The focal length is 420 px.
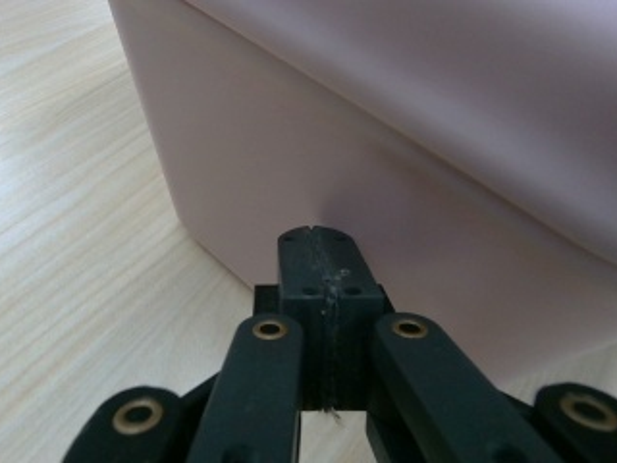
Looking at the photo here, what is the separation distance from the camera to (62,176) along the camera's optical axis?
0.690 feet

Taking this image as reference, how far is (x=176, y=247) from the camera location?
195mm

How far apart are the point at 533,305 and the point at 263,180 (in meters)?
0.07

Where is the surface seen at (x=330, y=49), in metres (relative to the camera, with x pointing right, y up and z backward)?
(0.004, 0.031, -0.070)

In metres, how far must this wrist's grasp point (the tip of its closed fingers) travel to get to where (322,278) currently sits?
0.03

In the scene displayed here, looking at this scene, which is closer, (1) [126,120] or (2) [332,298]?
(2) [332,298]

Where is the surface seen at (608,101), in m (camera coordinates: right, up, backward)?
(0.036, 0.016, -0.053)

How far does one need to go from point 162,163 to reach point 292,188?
88 mm

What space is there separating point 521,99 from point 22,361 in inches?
7.44

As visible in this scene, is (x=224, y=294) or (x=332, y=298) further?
(x=224, y=294)

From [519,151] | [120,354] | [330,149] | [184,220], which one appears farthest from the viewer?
[184,220]

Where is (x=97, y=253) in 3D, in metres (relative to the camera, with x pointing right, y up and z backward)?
(-0.099, -0.010, -0.189)

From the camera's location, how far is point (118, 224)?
198 mm

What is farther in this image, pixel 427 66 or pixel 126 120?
pixel 126 120

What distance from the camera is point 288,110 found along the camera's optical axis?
8.6 centimetres

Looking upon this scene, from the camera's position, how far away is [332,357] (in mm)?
80

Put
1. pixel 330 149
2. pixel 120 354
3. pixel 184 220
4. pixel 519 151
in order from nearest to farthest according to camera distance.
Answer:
pixel 519 151, pixel 330 149, pixel 120 354, pixel 184 220

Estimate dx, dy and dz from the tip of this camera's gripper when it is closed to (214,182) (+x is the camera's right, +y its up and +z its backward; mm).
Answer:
(-35, 25, -33)

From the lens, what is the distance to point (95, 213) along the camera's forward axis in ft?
0.66

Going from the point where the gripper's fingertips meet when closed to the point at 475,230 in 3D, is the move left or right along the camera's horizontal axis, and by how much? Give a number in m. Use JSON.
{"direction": "right", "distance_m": 0.027}

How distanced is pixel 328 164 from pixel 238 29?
1.24 inches

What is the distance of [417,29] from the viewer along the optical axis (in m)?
0.06

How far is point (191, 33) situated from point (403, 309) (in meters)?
0.08

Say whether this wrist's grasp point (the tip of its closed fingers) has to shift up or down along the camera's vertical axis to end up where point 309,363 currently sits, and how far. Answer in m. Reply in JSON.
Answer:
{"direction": "down", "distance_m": 0.018}

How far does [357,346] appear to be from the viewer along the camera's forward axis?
80mm

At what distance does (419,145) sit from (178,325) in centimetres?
13.9

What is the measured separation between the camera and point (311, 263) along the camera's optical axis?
3.60 inches
